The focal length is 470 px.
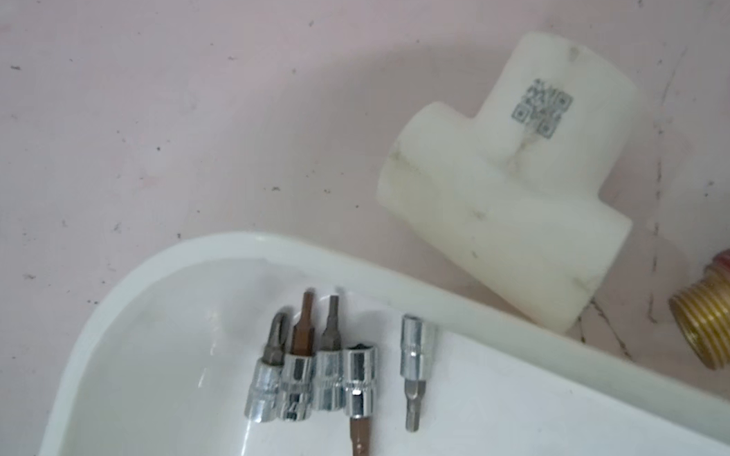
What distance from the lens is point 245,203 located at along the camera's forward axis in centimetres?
17.8

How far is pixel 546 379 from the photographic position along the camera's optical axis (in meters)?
0.134

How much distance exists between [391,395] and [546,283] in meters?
0.071

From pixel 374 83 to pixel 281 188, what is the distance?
0.158 ft

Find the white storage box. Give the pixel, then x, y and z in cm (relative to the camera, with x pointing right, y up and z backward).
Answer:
(558,344), at (3.3, -1.9, -7.6)

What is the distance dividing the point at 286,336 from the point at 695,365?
0.126 meters

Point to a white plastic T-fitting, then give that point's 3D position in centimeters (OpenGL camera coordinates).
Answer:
(508, 198), at (3.4, 0.7, -10.7)

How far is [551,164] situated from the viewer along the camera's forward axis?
4.06 inches

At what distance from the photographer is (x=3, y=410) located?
219mm

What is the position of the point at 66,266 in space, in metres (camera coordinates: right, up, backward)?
(-0.119, -0.014, -0.207)

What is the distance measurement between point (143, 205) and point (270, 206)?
0.182 ft

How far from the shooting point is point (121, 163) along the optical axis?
7.80 inches

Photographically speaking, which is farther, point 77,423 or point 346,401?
point 346,401

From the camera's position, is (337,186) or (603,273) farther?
(337,186)

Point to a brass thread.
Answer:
(722, 320)

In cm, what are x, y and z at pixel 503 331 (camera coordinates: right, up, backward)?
(2.5, -1.7, -7.9)

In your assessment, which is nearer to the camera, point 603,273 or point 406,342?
point 603,273

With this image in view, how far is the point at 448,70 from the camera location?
15.0 cm

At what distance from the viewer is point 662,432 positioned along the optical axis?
4.79 inches

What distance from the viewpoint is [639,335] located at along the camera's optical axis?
127 millimetres
